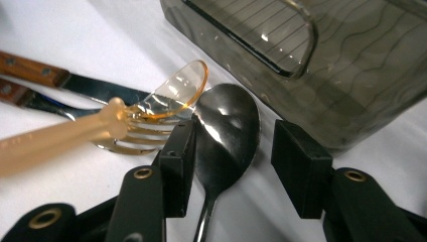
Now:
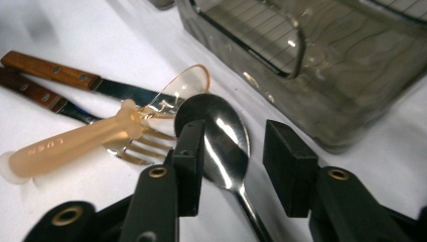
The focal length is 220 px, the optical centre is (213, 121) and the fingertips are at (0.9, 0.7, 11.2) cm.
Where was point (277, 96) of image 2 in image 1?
[273, 95]
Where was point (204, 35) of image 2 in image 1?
[191, 27]
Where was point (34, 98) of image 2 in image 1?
out of view
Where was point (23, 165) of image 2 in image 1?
out of view
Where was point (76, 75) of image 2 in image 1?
[37, 68]
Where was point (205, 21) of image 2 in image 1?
[193, 11]
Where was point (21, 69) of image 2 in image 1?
out of view
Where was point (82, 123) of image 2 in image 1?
[57, 117]
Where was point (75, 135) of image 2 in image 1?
[48, 132]
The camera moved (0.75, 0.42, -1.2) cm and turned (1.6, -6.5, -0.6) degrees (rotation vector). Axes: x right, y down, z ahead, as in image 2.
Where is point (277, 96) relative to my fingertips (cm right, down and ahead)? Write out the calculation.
In image 1: (273, 95)
Lens distortion: small
Corrected for the turn = (273, 95) rotated by (-1.6, 6.5, 0.6) degrees = (301, 101)
Disparity in x = 301 - 277 = 24 px
Pixels from centre = 301 - 213 = 88 px
Depth = (focal length × move right - pixels from centre × move ahead) / disparity = (220 × 0.75 - 88 × (-1.2)) / 24 = (165 - (-105.6)) / 24 = 270.6 / 24 = 11.3 cm
Right of the camera = (x - centre x) × depth / focal length = (277 - 213) × 11.3 / 220 = 3.3 cm
Down from the camera = (y - centre y) × depth / focal length = (96 - 121) × 11.3 / 220 = -1.3 cm
Offset = (right, down, depth) - fingertips = (3.3, -1.3, 11.3) - (0.9, 0.7, 11.2) = (2.4, -2.0, 0.1) cm
Would closing now pinch that exact spot? no
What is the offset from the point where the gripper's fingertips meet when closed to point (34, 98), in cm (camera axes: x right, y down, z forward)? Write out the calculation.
In image 1: out of view, so can't triangulate
Estimated depth ≈ 15.7 cm
Right of the camera = (x - centre x) × depth / focal length = (34 - 213) × 15.7 / 220 = -12.8 cm
Down from the camera = (y - centre y) × depth / focal length = (98 - 121) × 15.7 / 220 = -1.6 cm
Offset = (right, down, depth) - fingertips = (-12.8, -1.6, 15.7) - (0.9, 0.7, 11.2) = (-13.7, -2.3, 4.5) cm
Would closing now pinch that exact spot? no
